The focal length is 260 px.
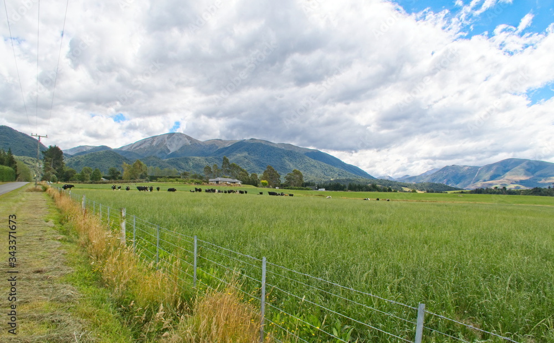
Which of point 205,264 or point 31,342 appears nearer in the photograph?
point 31,342

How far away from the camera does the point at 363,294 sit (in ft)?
15.1

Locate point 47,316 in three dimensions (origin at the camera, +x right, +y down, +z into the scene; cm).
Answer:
(-383, 243, 431)

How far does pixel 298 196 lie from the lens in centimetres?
5731

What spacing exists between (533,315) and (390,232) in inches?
234

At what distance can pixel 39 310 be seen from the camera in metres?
4.48

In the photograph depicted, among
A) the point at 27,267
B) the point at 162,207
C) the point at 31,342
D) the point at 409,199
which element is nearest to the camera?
the point at 31,342

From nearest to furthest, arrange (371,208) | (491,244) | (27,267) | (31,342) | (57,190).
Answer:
(31,342) → (27,267) → (491,244) → (371,208) → (57,190)

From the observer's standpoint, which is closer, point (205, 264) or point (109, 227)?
point (205, 264)

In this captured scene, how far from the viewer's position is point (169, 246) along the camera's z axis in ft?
27.7

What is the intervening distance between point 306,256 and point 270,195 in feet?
157

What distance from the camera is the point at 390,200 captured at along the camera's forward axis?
51.8 m

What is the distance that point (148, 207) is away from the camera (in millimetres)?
17000

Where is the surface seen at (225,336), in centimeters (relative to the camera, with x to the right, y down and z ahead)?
(-68, 219, 342)

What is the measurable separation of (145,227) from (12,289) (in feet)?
18.5

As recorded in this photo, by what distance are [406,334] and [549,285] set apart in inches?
158

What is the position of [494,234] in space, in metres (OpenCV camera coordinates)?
(8.93, 2.60, 10.59)

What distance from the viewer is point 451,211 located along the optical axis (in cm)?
2308

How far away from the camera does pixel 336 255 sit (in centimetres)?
662

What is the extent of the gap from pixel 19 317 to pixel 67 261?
3.02m

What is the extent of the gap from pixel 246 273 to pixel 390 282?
3081mm

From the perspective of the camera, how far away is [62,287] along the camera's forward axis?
17.8ft

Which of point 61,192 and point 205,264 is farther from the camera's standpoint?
point 61,192
